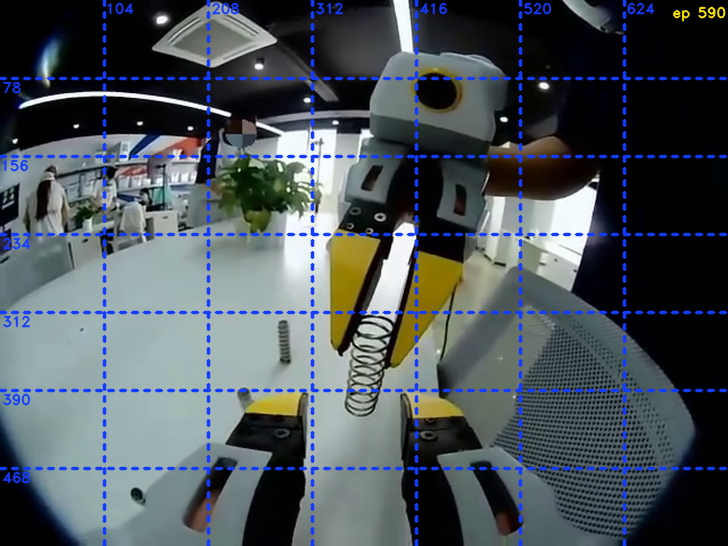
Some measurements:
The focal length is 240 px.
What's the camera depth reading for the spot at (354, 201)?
roughly 11.4 cm
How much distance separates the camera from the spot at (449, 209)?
roughly 11.0 cm
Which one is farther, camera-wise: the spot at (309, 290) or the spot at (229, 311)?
the spot at (309, 290)
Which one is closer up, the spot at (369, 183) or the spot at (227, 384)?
the spot at (369, 183)
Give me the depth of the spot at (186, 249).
roughly 71.1 cm
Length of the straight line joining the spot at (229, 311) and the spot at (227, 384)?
roughly 17.7 cm
